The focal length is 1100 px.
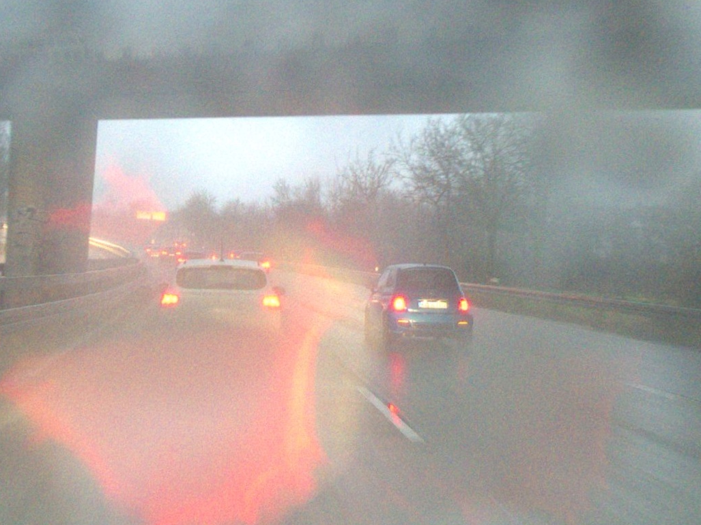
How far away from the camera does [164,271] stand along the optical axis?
1352cm

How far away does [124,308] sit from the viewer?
13476 millimetres

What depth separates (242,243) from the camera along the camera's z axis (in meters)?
13.7

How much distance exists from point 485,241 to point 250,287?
6.87 meters

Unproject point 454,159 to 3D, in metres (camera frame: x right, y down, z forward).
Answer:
(1.81, -1.71, 19.41)

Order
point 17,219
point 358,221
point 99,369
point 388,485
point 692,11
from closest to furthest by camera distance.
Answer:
point 388,485 → point 99,369 → point 692,11 → point 358,221 → point 17,219

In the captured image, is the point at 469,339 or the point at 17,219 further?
the point at 17,219

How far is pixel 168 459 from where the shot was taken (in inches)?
526

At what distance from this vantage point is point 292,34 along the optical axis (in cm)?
1858

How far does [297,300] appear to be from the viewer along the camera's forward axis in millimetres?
13702

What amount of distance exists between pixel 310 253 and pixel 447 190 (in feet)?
20.2

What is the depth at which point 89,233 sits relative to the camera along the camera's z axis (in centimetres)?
2780

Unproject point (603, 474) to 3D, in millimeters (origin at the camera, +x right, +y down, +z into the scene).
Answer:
(1830, 1472, 8183)

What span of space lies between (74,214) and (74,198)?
14.7 inches

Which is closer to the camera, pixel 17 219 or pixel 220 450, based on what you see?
pixel 220 450

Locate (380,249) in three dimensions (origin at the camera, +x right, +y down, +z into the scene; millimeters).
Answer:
(514, -228, 19440)

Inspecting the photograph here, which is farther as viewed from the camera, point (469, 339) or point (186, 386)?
point (469, 339)

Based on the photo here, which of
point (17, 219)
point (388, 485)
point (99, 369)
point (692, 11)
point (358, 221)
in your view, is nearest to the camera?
point (388, 485)

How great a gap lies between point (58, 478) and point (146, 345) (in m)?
6.21

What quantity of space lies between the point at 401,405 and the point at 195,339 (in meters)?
6.61

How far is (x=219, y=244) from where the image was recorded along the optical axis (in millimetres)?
13539

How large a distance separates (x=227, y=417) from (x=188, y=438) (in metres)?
0.55

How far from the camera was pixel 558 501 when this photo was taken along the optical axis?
23.7 feet
